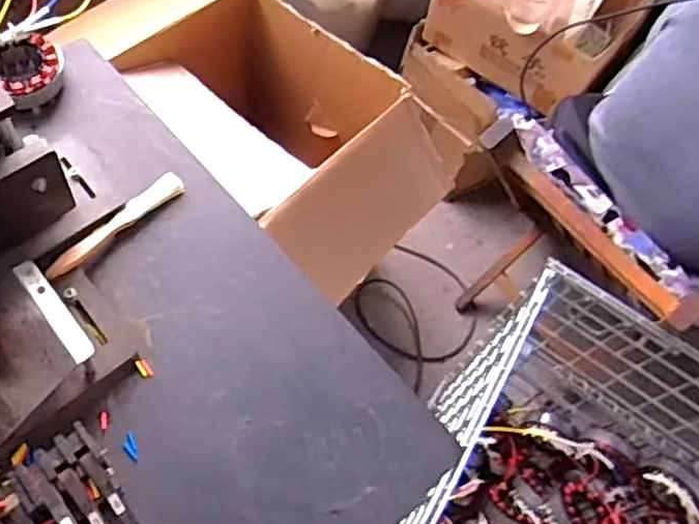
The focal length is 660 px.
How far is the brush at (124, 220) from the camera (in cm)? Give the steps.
Edge pixels: (46, 276), (180, 178)
Physical span across the view ≈ 15.8 cm
Span in pixels = √((180 − 46)² + (276 − 178)²) = 166 px
Distance = focal length × physical span ÷ span in pixels = 660 × 15.8 ÷ 166 = 62.8 cm
